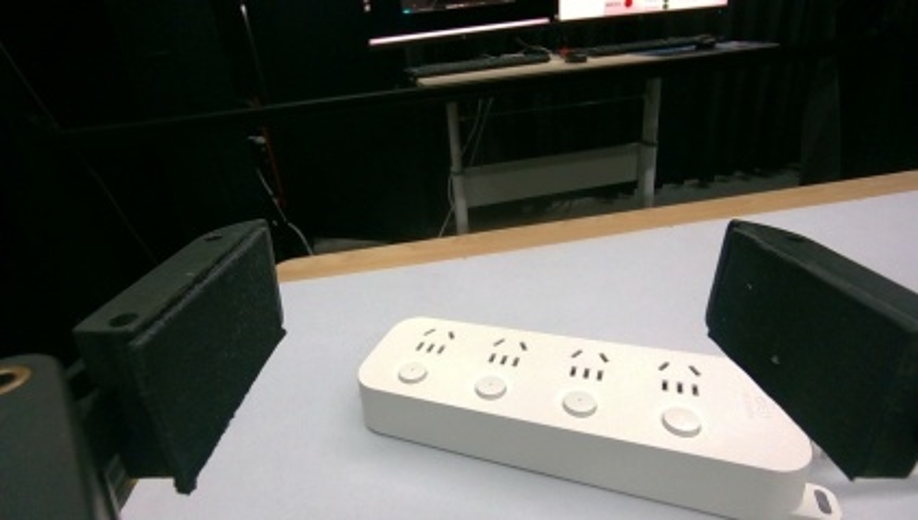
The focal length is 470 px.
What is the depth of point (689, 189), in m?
2.65
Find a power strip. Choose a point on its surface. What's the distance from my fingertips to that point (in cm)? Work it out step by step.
Where the fingertips would meet: at (501, 268), depth ≈ 11.2 cm
Power strip: at (648, 423), depth ≈ 20.1 cm
Forward = object depth - fingertip depth = 20.1 - 11.2 = 8.9 cm
Right of the fingertips ≈ 7.1 cm
Down from the fingertips ≈ 6.8 cm
Distance = sqrt(forward^2 + right^2 + down^2) = sqrt(8.9^2 + 7.1^2 + 6.8^2) = 13.3 cm
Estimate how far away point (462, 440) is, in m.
0.23
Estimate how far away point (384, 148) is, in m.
1.76
